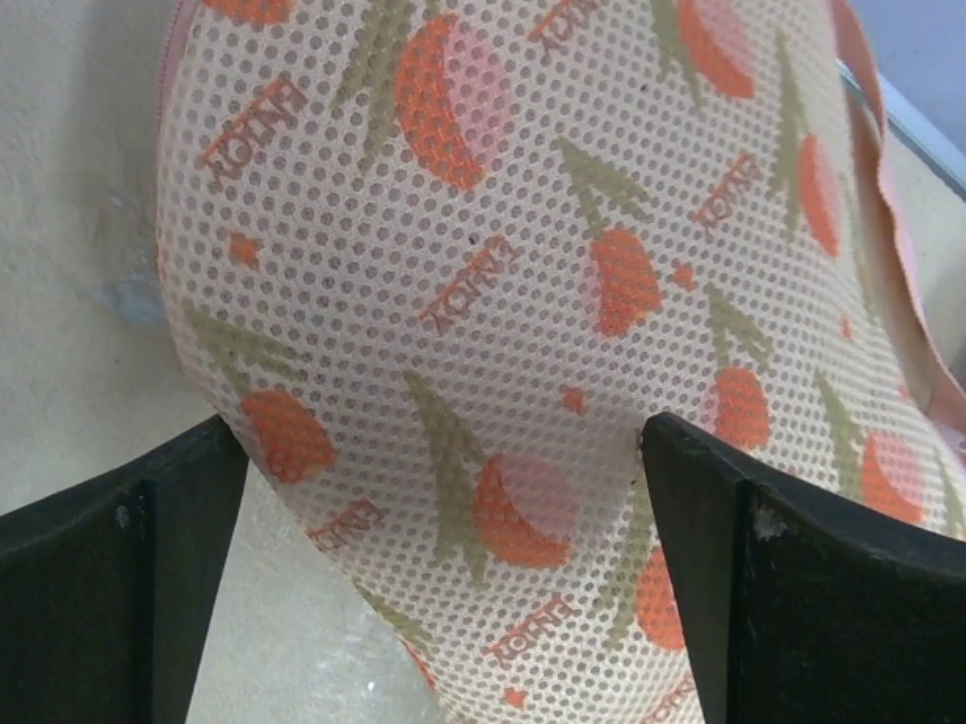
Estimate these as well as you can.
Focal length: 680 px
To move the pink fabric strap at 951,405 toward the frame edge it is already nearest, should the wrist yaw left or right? left
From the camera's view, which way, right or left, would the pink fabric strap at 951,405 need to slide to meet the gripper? left
